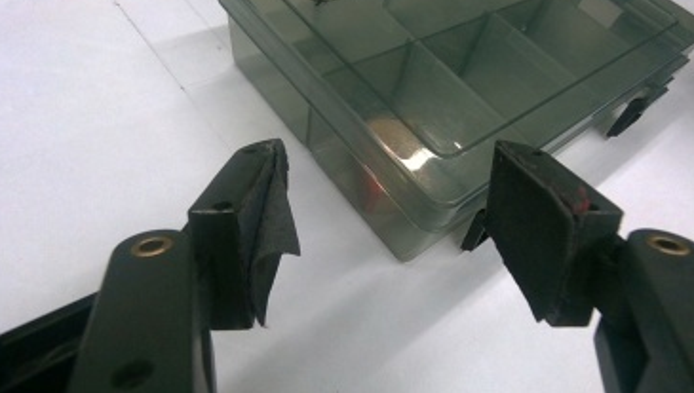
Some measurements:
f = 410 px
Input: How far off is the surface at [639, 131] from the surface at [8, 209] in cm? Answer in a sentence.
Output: The 3D distance between the surface at [8, 209] and the surface at [639, 131] comes to 29.3 centimeters.
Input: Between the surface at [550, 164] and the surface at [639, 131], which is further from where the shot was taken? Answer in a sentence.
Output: Between the surface at [639, 131] and the surface at [550, 164], the greater distance from the camera belongs to the surface at [639, 131].
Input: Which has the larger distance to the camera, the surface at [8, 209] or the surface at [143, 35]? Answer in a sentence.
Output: Between the surface at [8, 209] and the surface at [143, 35], the greater distance from the camera belongs to the surface at [143, 35].
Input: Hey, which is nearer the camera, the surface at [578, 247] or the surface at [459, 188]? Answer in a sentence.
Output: Of the surface at [578, 247] and the surface at [459, 188], nearest the camera position is the surface at [578, 247].
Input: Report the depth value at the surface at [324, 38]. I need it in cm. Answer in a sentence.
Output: The camera is separated from the surface at [324, 38] by 14.7 centimeters.
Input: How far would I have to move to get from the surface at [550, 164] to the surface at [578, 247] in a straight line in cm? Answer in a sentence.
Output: The straight-line distance between the surface at [550, 164] and the surface at [578, 247] is 2.4 centimeters.
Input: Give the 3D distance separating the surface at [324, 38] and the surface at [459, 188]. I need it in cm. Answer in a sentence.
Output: The Euclidean distance from the surface at [324, 38] to the surface at [459, 188] measures 7.3 centimeters.
